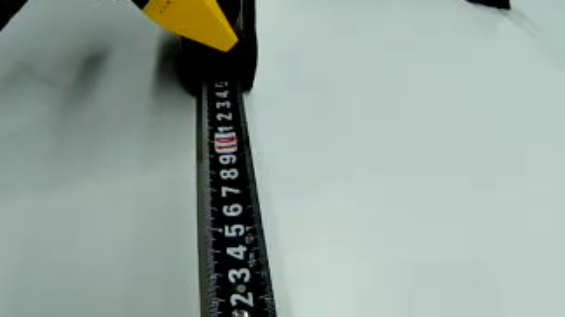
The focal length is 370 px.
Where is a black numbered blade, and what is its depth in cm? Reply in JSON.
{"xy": [236, 288], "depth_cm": 12.1}
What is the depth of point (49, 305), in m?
0.131
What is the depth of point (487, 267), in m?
0.142
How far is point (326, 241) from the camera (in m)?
0.157
